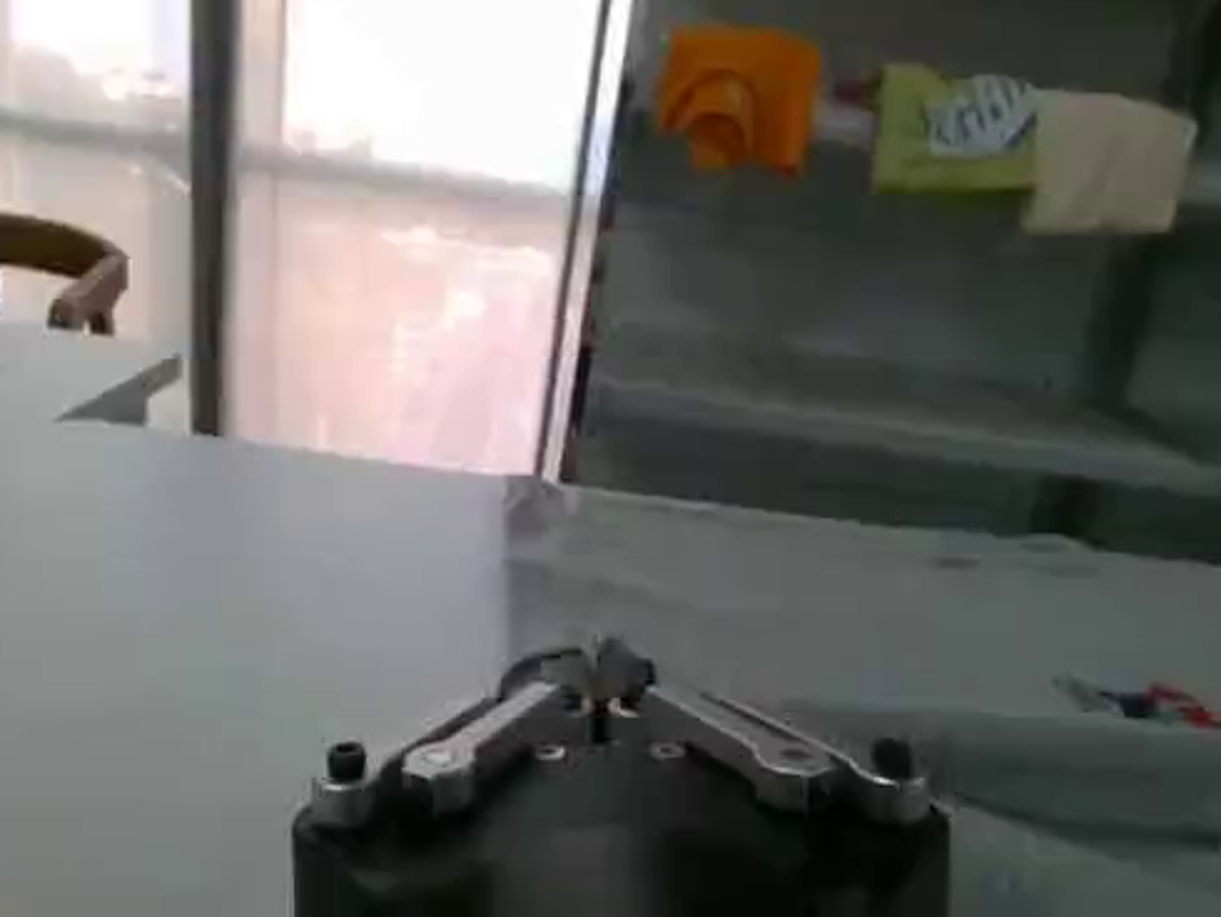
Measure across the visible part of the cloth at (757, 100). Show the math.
Actual size ≈ 17.7 cm
Edges: (658, 93), (812, 104)
Apparent size = √((812 − 658)² + (104 − 93)²) = 154 px
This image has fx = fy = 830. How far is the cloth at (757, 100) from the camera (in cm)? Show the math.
Depth = focal length × actual size / apparent size = 830 × 17.7 / 154 = 95.4 cm
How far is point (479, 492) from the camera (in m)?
0.49
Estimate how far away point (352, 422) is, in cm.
169.3
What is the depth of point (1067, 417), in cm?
125.5
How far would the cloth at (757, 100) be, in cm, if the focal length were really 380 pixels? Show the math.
Depth = focal length × actual size / apparent size = 380 × 17.7 / 154 = 43.7 cm
